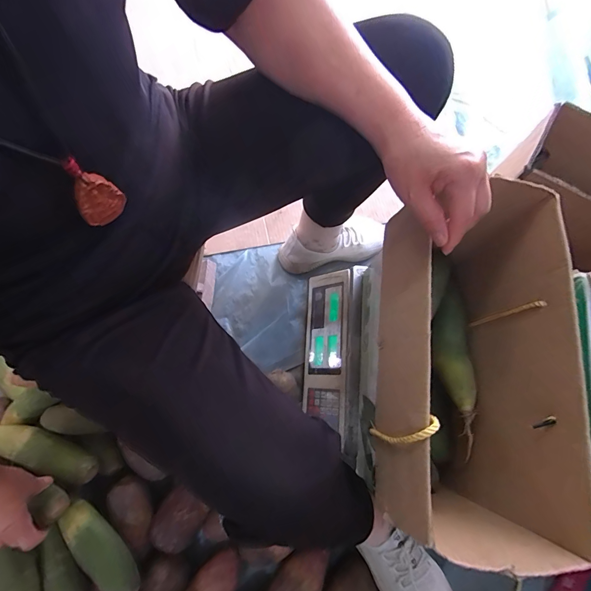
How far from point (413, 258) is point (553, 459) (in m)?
0.247

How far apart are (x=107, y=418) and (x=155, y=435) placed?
0.059 m

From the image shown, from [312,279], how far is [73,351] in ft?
1.576

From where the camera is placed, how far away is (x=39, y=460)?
47.5cm

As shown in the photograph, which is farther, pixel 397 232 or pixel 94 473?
pixel 94 473

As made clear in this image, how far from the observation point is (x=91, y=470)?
0.497 meters

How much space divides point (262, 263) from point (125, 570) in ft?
1.940

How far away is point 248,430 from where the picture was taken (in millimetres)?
280

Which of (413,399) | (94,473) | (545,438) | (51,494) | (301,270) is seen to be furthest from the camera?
(301,270)

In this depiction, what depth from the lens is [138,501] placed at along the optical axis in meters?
0.524

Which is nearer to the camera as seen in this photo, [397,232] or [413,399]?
[413,399]

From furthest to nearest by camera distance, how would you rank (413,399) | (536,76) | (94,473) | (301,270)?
1. (536,76)
2. (301,270)
3. (94,473)
4. (413,399)

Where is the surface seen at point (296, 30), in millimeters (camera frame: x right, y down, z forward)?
(-1, -232, 310)

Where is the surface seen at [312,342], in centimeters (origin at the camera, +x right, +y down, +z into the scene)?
(3.2, 9.6, 66.7)

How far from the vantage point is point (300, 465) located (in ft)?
0.857

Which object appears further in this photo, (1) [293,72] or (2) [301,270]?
(2) [301,270]

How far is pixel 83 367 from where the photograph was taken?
0.319 m

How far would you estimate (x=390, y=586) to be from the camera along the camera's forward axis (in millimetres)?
495

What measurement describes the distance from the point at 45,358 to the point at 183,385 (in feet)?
0.511

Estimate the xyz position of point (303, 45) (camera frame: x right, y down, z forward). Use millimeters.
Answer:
(5, -222, 314)

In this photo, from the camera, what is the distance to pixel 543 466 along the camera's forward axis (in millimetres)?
355

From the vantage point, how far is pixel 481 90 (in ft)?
4.148

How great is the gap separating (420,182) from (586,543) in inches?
13.39
